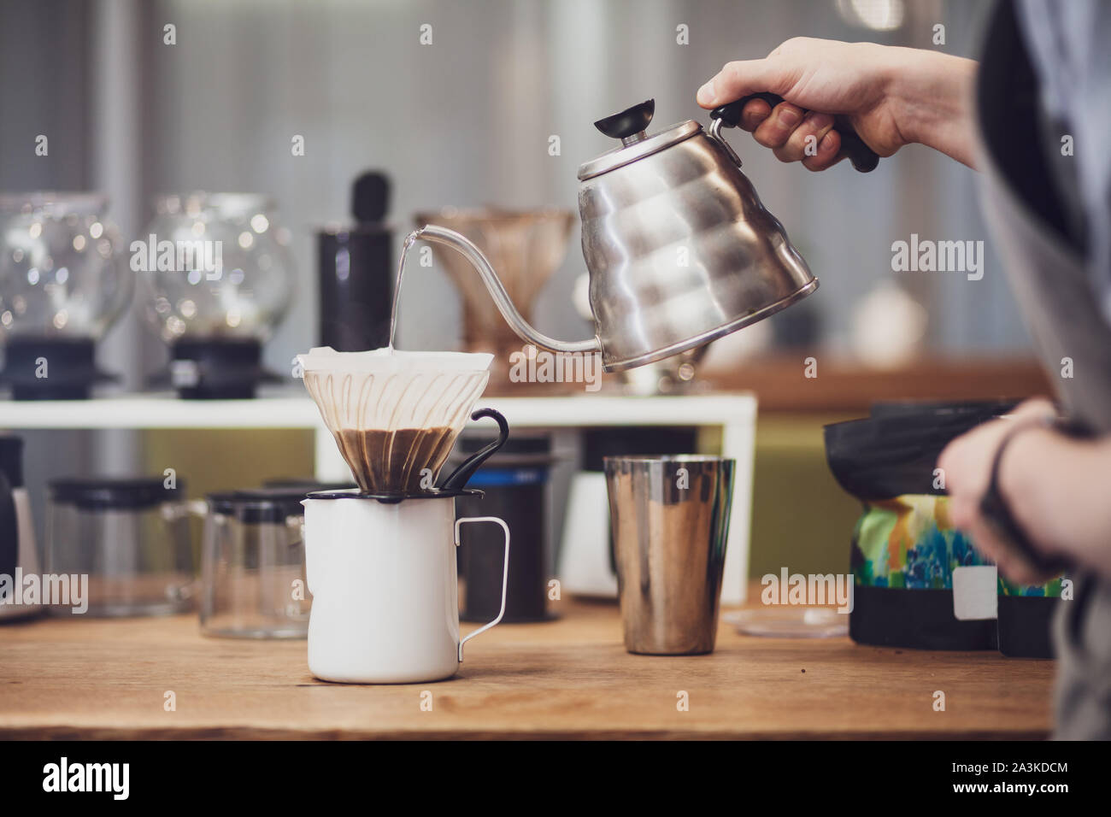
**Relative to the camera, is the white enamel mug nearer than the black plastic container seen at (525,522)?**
Yes.

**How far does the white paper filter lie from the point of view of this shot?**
About 108.7 cm.

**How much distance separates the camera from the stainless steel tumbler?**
About 117.2 cm.

